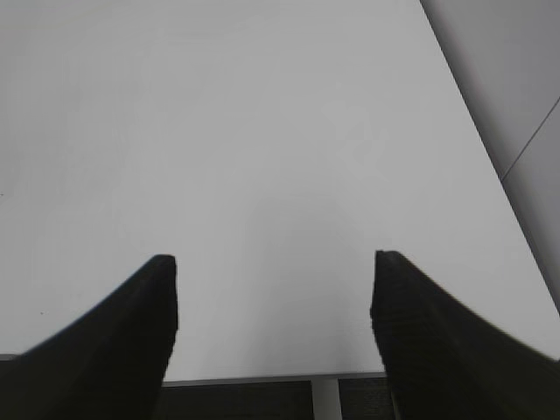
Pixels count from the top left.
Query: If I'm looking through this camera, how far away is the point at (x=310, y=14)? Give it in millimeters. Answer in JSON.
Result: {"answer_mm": 607}
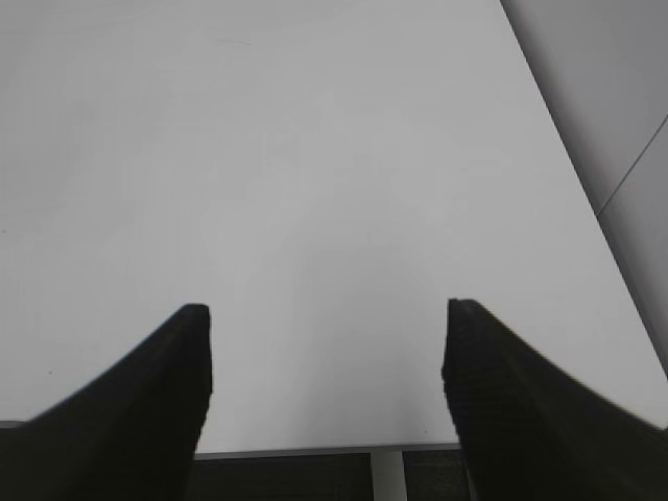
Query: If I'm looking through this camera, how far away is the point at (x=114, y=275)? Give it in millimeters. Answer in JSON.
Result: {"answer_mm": 400}
